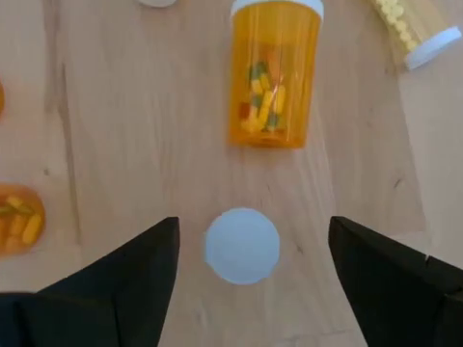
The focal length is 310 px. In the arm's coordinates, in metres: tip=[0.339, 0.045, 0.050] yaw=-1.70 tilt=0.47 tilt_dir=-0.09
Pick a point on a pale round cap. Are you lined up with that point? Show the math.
Pale round cap: at (241, 245)
Going straight down, the gripper lands at: (253, 228)
Gap right in the image: about -0.004 m
Gap up in the image: about -0.006 m
Image right, in the arm's axes = (cos(yaw), sin(yaw)) = (cos(-1.70), sin(-1.70)) = (-0.129, -0.992)
Image up, in the arm's axes = (-sin(yaw), cos(yaw)) = (0.992, -0.129)
Move = gap right * image right + gap up * image up = -0.004 * (-0.129, -0.992) + (-0.006) * (0.992, -0.129) = (-0.005, 0.005) m
New position = tip + move = (0.339, 0.045) + (-0.005, 0.005) = (0.334, 0.050) m
Distance to move = sqrt((-0.005)^2 + 0.005^2) = 0.007 m
Lined up (within 0.02 m)? 0.007 < 0.02, so yes
